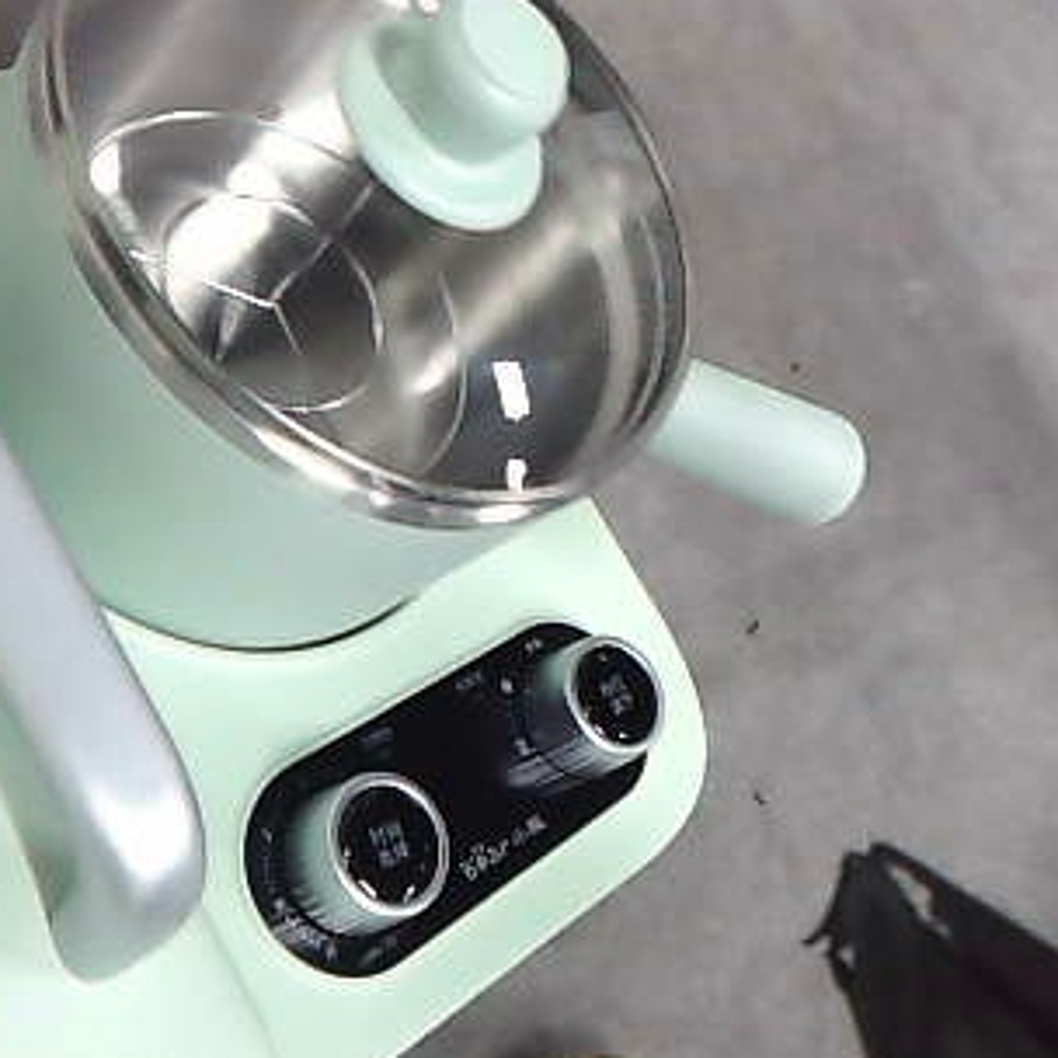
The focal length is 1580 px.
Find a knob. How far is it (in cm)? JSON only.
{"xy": [367, 843], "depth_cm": 34.6}
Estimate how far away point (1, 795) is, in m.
0.29
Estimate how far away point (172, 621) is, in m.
0.36
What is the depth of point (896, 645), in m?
0.58
